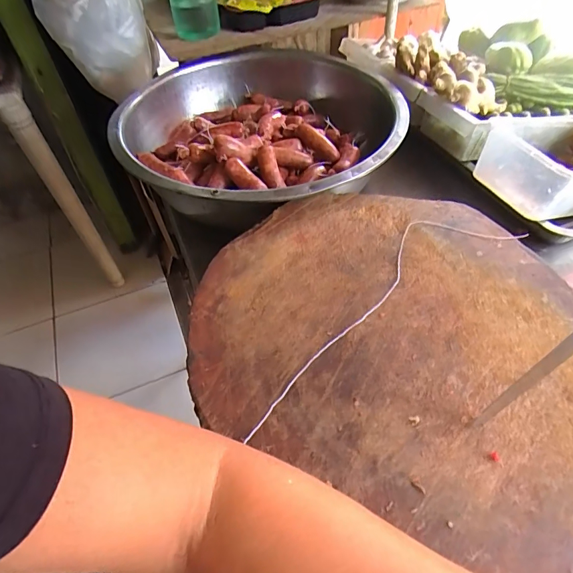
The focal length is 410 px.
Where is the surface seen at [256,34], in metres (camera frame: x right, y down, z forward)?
(-0.060, -0.495, 0.798)

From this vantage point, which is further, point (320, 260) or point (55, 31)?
point (55, 31)

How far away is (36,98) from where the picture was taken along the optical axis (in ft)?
3.500

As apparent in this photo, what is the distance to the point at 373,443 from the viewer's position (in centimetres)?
32.4

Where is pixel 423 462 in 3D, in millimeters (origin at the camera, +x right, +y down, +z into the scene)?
(105, 135, 312)

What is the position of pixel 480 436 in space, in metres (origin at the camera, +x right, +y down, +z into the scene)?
(0.155, 0.119, 0.324)

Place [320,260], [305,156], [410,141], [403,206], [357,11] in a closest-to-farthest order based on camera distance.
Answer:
[320,260] → [403,206] → [305,156] → [410,141] → [357,11]

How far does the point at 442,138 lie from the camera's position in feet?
2.158

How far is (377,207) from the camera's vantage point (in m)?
0.509

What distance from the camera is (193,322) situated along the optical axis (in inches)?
15.66

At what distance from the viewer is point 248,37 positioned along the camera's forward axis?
794mm

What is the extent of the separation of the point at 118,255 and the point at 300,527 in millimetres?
1373

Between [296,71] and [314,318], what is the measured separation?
1.776 ft

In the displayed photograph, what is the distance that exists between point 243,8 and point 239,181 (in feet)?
1.467

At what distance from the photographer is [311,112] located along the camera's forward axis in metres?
0.723

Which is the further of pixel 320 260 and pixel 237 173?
pixel 237 173

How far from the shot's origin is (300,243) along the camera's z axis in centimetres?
47.9

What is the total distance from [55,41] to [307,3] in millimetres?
498

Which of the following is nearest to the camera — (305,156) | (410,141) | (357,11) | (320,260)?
(320,260)

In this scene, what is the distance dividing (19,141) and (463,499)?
1205mm

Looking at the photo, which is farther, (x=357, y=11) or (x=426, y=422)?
(x=357, y=11)

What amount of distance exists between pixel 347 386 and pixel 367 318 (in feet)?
0.247

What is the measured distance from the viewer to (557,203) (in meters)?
0.523
